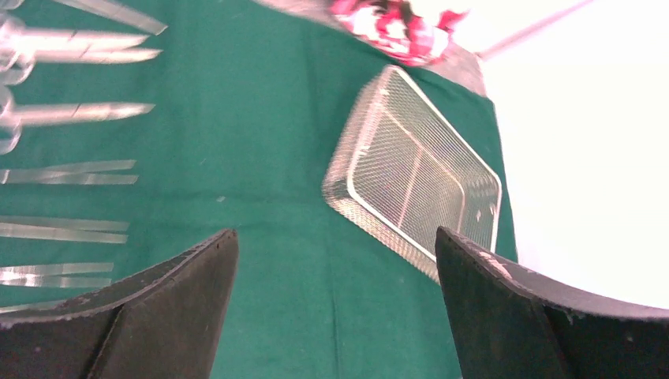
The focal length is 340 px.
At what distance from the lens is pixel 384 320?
1.668ft

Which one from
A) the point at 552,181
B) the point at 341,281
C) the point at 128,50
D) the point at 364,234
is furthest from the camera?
the point at 552,181

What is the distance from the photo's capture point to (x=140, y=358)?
74mm

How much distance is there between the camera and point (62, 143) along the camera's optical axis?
306mm

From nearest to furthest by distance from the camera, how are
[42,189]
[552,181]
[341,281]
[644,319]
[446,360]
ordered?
[644,319] < [42,189] < [341,281] < [446,360] < [552,181]

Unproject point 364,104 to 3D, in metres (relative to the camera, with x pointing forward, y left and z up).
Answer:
(0.520, -0.037, 0.131)

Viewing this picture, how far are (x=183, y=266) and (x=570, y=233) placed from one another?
88.1cm

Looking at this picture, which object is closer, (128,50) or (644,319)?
(644,319)

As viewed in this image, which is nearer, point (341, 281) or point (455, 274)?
point (455, 274)

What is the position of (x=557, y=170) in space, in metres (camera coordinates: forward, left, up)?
(0.789, -0.508, 0.046)

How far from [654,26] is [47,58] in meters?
0.982

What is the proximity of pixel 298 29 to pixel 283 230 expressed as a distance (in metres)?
0.304

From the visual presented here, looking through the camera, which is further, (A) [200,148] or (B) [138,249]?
(A) [200,148]

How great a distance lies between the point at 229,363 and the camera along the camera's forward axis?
35.9 cm

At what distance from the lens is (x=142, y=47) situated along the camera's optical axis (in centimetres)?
36.4

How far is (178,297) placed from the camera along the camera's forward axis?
9.2cm

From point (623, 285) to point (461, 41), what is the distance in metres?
0.653

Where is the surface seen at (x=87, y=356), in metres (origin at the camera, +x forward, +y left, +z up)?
(0.059, 0.044, -0.029)

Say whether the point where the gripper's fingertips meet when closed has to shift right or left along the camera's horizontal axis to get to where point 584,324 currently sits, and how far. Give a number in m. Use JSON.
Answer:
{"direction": "right", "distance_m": 0.044}

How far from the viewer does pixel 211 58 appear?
16.27 inches

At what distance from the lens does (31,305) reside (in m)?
0.273

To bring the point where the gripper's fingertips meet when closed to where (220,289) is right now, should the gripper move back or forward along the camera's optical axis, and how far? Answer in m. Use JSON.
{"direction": "back", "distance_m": 0.027}

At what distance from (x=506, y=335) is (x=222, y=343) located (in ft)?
1.132

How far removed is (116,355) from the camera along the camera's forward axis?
6.6cm

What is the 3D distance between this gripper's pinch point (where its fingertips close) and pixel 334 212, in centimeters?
33.8

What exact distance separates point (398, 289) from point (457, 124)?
409 mm

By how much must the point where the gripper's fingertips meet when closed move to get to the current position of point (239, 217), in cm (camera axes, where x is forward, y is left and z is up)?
(24.8, 11.5, -1.3)
